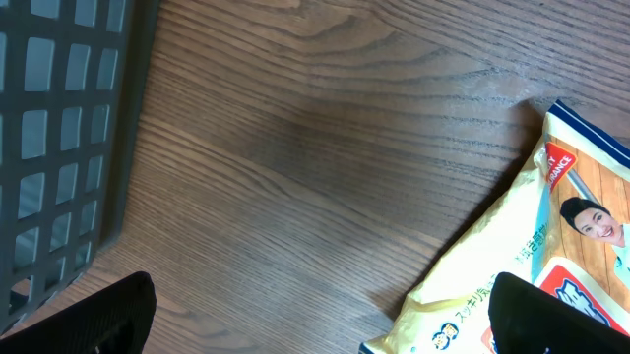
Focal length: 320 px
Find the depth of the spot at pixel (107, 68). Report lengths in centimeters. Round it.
From the viewpoint of this photo, the spot at pixel (107, 68) is 20 centimeters away.

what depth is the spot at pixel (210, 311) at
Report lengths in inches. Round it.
From where the picture was taken, the spot at pixel (210, 311) is about 12 inches away.

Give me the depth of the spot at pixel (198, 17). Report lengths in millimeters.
The camera sees the spot at pixel (198, 17) at a depth of 233 millimeters.

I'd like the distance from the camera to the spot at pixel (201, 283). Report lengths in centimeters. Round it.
The range from the camera to the spot at pixel (201, 283) is 29 centimeters.

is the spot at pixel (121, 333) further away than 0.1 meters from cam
Nope

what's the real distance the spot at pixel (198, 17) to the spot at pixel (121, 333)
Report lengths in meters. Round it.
The estimated distance from the spot at pixel (121, 333) to the spot at pixel (198, 17) is 0.22 meters.

